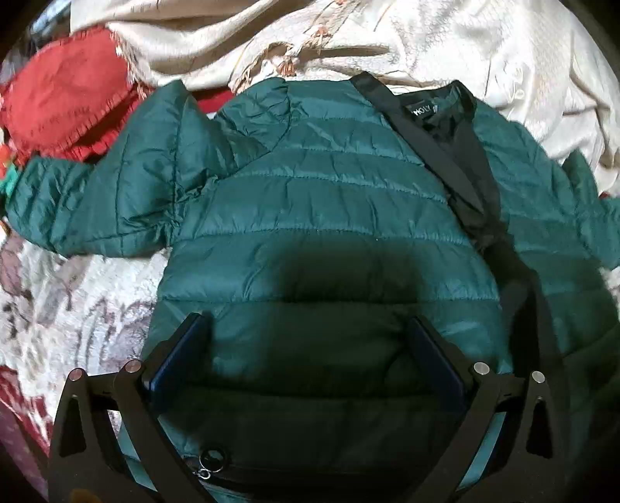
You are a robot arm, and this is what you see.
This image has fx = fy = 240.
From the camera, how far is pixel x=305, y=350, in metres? 0.102
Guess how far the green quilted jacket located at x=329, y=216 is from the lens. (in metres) 0.153
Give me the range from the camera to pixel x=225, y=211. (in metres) 0.153
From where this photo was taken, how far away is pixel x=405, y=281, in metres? 0.123
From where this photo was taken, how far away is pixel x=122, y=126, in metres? 0.283
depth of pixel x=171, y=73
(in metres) 0.257
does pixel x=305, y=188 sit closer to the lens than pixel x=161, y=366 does No.
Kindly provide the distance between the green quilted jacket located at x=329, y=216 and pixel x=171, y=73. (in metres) 0.373
